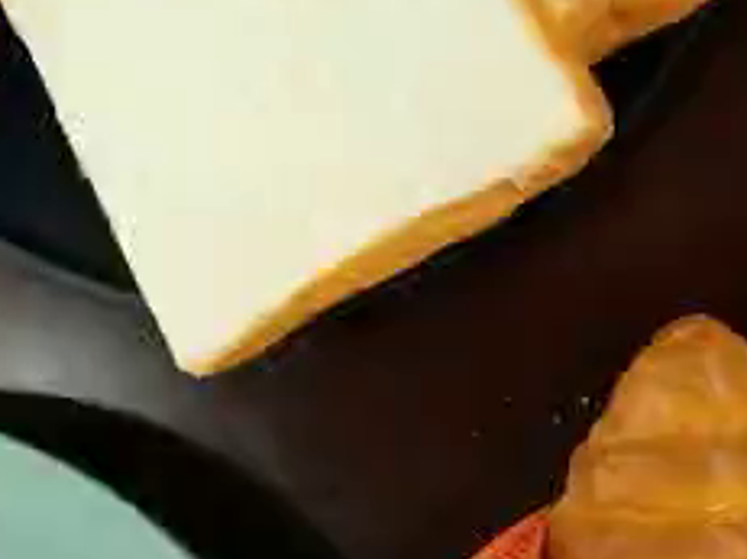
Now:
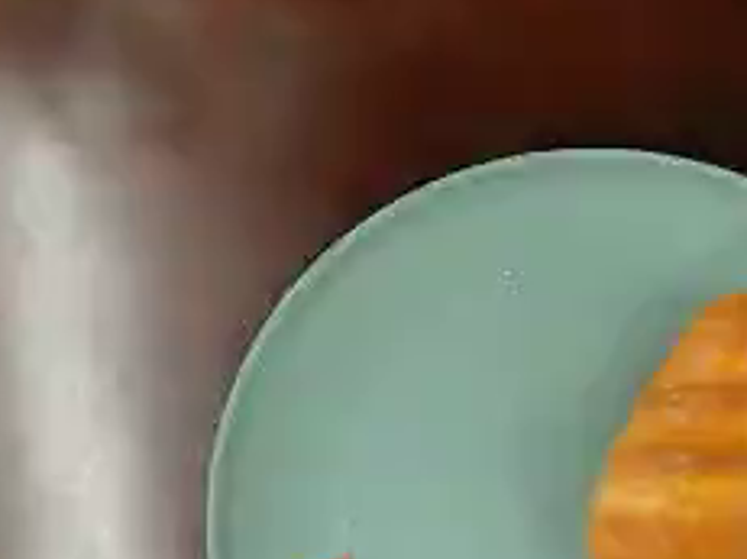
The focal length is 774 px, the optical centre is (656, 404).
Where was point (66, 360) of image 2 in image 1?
out of view
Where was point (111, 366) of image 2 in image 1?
out of view
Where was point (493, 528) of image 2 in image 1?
out of view
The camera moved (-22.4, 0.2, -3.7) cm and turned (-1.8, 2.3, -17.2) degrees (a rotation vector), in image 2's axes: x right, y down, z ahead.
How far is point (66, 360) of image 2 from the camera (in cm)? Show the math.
Match in image 1: out of view, so can't triangulate
Estimated depth ~ 27.1 cm
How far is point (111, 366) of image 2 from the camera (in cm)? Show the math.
Match in image 1: out of view, so can't triangulate
Estimated depth ~ 27.0 cm
